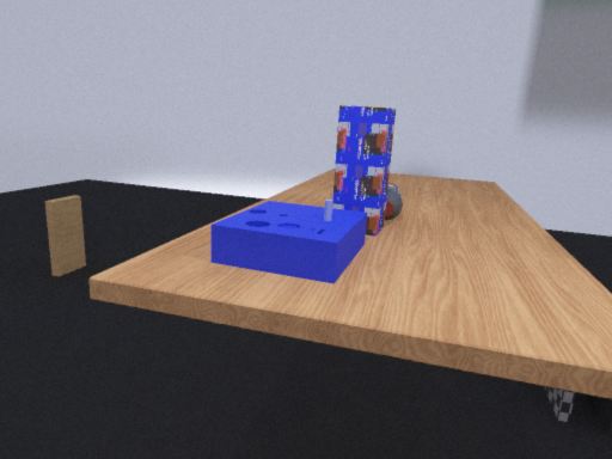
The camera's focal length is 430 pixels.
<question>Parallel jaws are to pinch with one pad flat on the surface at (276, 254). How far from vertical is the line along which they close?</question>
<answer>90°</answer>
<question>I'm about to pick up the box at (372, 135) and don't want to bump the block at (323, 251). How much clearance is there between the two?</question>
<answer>2.4 inches</answer>
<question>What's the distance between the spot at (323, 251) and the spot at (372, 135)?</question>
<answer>11.5 inches</answer>
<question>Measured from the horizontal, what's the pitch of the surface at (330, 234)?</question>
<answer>1°</answer>
